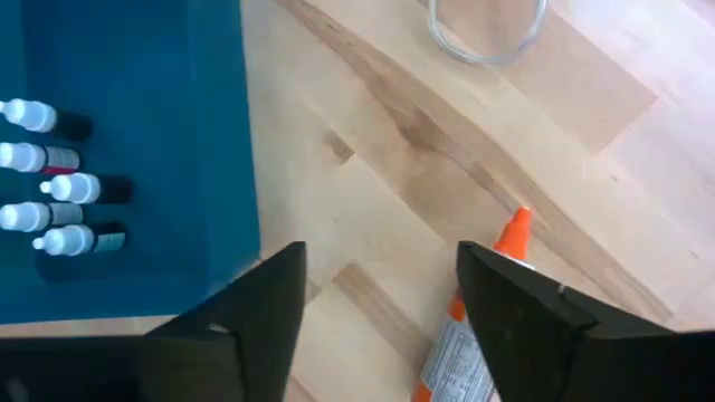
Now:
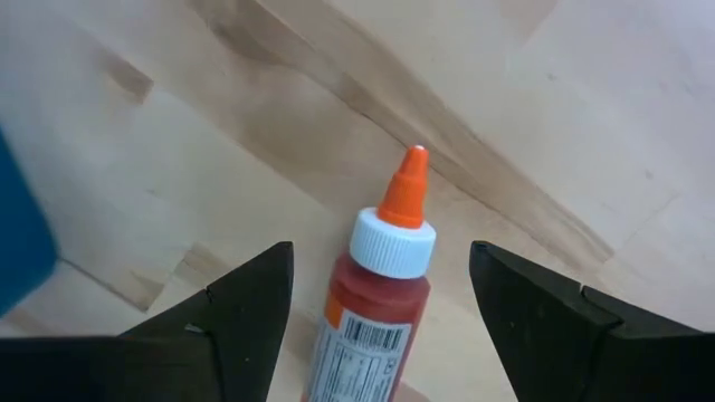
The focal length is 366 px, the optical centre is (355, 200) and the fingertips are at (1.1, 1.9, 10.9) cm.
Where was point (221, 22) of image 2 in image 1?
[404, 125]
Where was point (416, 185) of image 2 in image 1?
[523, 231]
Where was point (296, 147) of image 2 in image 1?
[436, 203]
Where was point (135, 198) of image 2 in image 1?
[321, 222]
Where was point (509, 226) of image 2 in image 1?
[585, 279]
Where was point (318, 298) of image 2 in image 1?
[433, 317]
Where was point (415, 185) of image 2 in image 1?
[522, 231]
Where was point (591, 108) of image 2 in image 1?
[645, 202]
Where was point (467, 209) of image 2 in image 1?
[553, 262]
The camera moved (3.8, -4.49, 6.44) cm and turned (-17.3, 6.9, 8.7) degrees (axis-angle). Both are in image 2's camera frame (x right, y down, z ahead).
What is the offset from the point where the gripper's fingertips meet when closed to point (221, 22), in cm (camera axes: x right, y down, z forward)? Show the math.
In image 1: (404, 125)
Lens distortion: small
Without the rotation = (404, 125) rotated by (17.3, -6.9, -8.7) degrees = (340, -5)
Disparity in x = 340 - 221 = 119 px
Pixels from centre = 340 - 355 = -15 px
Depth = (focal length · move right - pixels from centre · move ahead) / disparity = (366 · 3.8 - (-15) · 6.44) / 119 = (1390.8 - (-96.6)) / 119 = 1487.4 / 119 = 12.5 cm
Right of the camera = (x - centre x) · depth / focal length = (221 - 355) · 12.5 / 366 = -4.6 cm
Down from the camera = (y - centre y) · depth / focal length = (22 - 200) · 12.5 / 366 = -6.1 cm
From the fingertips = (right, down, depth) - fingertips = (-4.6, -6.1, 12.5) - (1.1, 1.9, 10.9) = (-5.7, -8.0, 1.6) cm
Between the fingers? no
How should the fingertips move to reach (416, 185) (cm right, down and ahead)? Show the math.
In image 1: (523, 231)
Lens distortion: small
Without the rotation = (523, 231) rotated by (17.3, -6.9, -8.7) degrees = (471, 98)
Disparity in y = 98 - 185 = -87 px
Pixels from centre = 98 - 200 = -102 px
Depth = (focal length · move down - pixels from centre · move ahead) / disparity = (366 · (-4.49) - (-102) · 6.44) / (-87) = (-1643.34 - (-656.88)) / (-87) = -986.46 / (-87) = 11.3 cm
Right of the camera = (x - centre x) · depth / focal length = (416 - 355) · 11.3 / 366 = 1.9 cm
Down from the camera = (y - centre y) · depth / focal length = (185 - 200) · 11.3 / 366 = -0.5 cm
From the fingertips = (right, down, depth) - fingertips = (1.9, -0.5, 11.3) - (1.1, 1.9, 10.9) = (0.8, -2.4, 0.4) cm
Between the fingers? no
